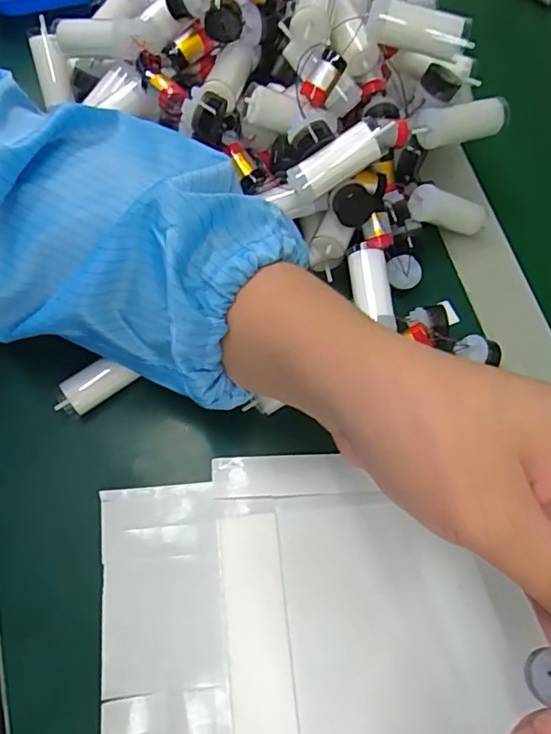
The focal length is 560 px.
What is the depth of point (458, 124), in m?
0.312
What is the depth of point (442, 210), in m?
0.330
